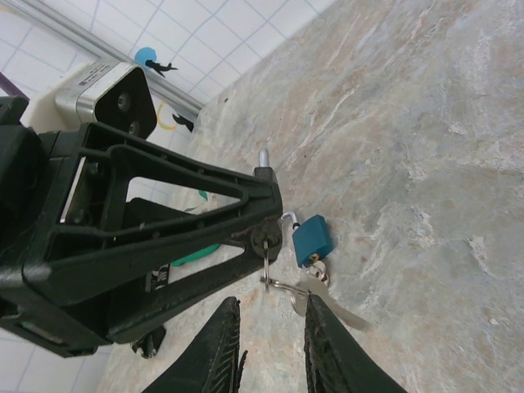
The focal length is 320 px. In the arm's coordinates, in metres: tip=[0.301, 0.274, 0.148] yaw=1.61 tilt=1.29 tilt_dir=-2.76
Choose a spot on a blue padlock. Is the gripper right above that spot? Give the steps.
Blue padlock: at (312, 239)
Where the gripper would land: (476, 372)
Error right in the image: about -0.087 m
Error up in the image: about 0.112 m
Image right, in the arm's axes = (cos(yaw), sin(yaw)) = (cos(1.61), sin(1.61)) = (-0.039, 0.999)
Image up, in the arm's axes = (-sin(yaw), cos(yaw)) = (-0.999, -0.039)
Move = error right * image right + error up * image up = -0.087 * (-0.039, 0.999) + 0.112 * (-0.999, -0.039) = (-0.108, -0.091) m
Goal = tip + move = (0.301, 0.274) + (-0.108, -0.091) = (0.193, 0.183) m
Length of the move = sqrt((-0.108)^2 + (-0.091)^2) = 0.141 m
Lined up (within 0.02 m)? 0.141 >= 0.02, so no
